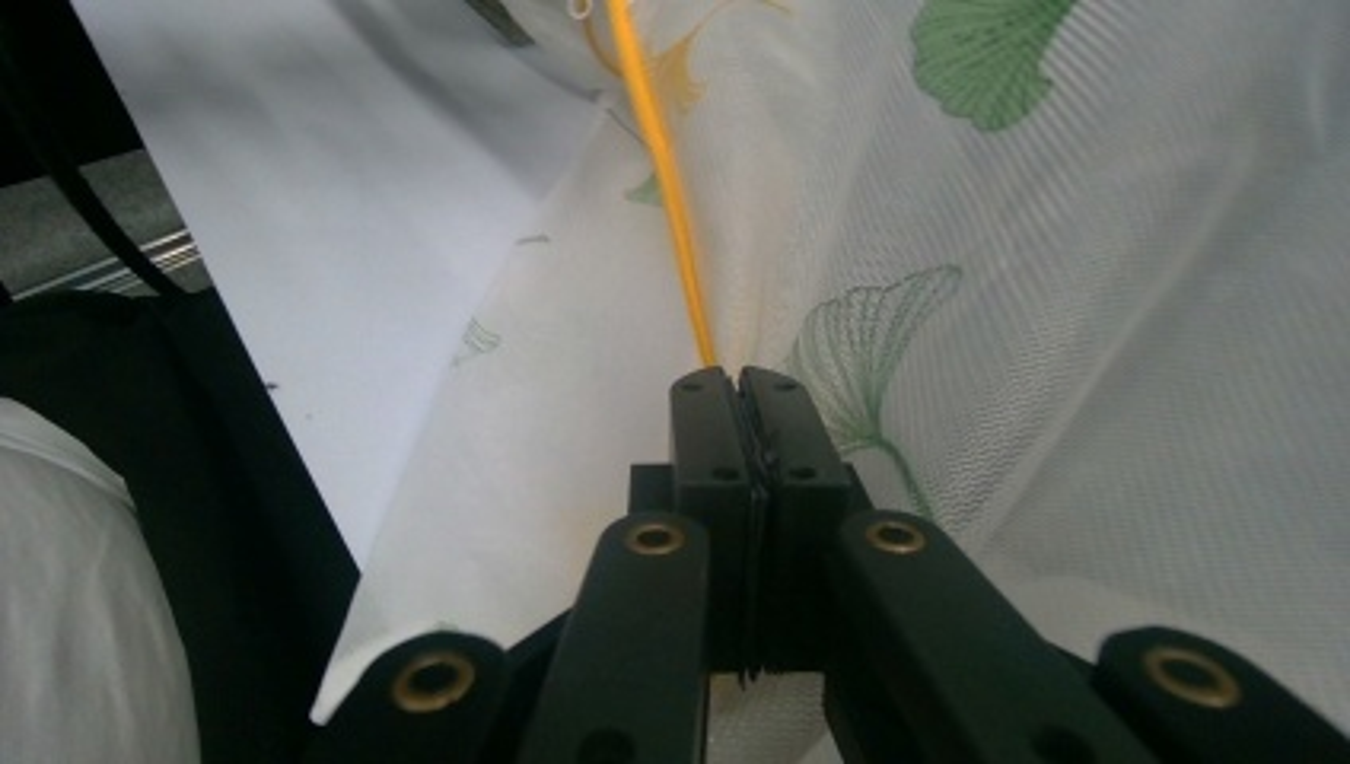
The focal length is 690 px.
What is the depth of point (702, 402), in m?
0.112
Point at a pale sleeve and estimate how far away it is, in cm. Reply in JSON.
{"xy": [71, 622], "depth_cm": 20.2}
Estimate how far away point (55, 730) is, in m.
0.185
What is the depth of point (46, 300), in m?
0.318
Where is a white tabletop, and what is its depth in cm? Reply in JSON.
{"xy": [323, 176], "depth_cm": 28.4}
